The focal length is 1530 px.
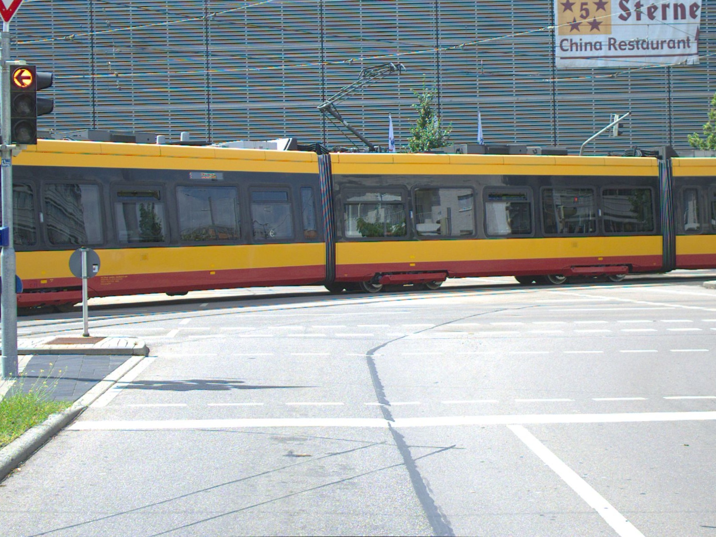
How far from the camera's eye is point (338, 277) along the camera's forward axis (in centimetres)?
3549

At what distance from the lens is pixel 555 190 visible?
3911cm

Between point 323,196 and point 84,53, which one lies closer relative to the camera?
point 323,196

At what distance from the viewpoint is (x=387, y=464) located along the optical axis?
10.3 metres

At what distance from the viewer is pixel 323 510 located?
865cm

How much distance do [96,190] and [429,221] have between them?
331 inches

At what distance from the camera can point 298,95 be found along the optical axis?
71.4 metres

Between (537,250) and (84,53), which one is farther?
(84,53)

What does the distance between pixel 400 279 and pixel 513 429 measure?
24.7m

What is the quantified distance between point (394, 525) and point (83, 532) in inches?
64.5

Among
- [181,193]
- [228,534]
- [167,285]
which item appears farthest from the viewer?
[181,193]

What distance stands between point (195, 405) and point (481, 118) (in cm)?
5867

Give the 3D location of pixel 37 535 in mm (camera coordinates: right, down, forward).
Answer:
(-1636, 1356, 7824)

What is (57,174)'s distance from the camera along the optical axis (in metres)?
29.2

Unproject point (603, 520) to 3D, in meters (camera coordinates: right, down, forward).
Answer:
(1.33, 1.35, 8.31)

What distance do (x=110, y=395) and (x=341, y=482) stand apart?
17.3 ft

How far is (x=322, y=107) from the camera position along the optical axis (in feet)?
234

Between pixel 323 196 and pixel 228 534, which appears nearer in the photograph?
pixel 228 534

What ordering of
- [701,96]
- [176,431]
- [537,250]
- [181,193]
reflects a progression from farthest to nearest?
[701,96], [537,250], [181,193], [176,431]

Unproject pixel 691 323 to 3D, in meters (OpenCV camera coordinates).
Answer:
(5.26, 0.86, 24.24)

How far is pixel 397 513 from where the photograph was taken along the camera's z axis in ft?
28.5

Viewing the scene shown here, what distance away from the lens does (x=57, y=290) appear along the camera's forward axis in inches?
1144

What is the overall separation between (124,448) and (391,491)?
2582mm
